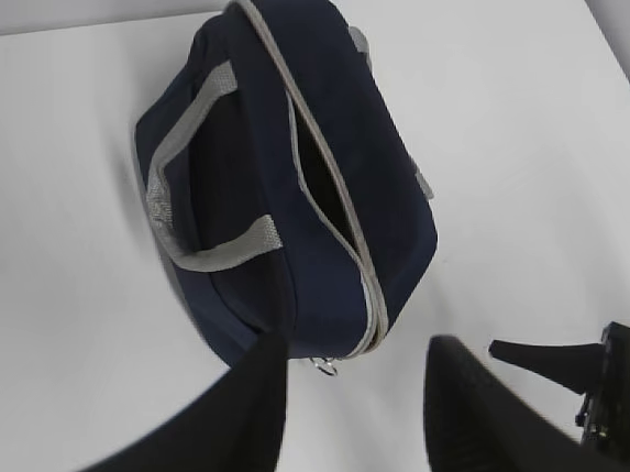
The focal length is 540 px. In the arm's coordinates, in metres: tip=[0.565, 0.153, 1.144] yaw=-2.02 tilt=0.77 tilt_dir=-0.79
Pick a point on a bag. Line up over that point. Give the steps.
Bag: at (289, 209)
Going straight down, the gripper lands at: (216, 426)
Gap right in the image: about 0.013 m
Gap up in the image: about 0.117 m
Image right, in the arm's axes = (cos(yaw), sin(yaw)) = (cos(-2.02), sin(-2.02)) = (-0.434, -0.901)
Image up, in the arm's axes = (-sin(yaw), cos(yaw)) = (0.901, -0.434)
Move = gap right * image right + gap up * image up = 0.013 * (-0.434, -0.901) + 0.117 * (0.901, -0.434) = (0.100, -0.062) m
New position = tip + move = (0.565, 0.153) + (0.100, -0.062) = (0.665, 0.091) m
Distance to move = sqrt(0.100^2 + (-0.062)^2) = 0.118 m
Lined up before moving (within 0.02 m)? 0.118 >= 0.02, so no
